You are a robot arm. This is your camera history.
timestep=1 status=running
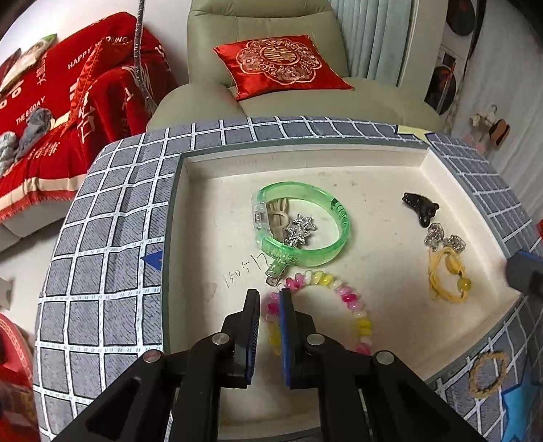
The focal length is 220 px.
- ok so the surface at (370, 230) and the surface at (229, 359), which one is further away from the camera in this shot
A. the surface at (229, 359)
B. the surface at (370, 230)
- B
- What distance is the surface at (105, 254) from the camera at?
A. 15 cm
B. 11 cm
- A
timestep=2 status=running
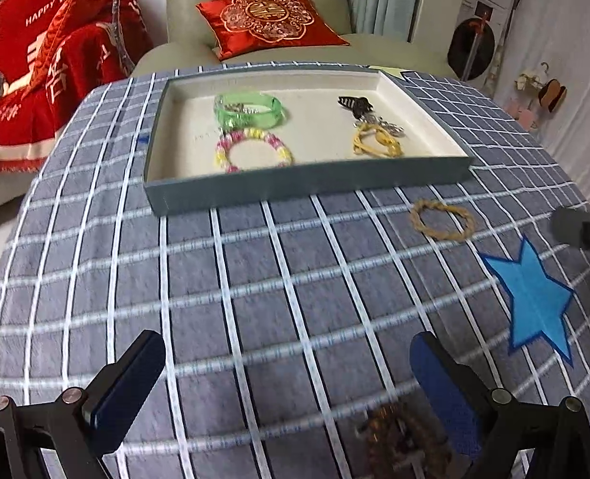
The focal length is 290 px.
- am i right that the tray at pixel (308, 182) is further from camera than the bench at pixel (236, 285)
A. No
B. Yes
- B
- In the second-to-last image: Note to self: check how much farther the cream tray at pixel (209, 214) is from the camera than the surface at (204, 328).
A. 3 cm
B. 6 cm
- B
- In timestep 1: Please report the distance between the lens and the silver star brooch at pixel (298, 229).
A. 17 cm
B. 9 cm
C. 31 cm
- A
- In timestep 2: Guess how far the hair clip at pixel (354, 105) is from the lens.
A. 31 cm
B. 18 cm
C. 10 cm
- A
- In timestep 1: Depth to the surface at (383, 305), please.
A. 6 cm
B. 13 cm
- B
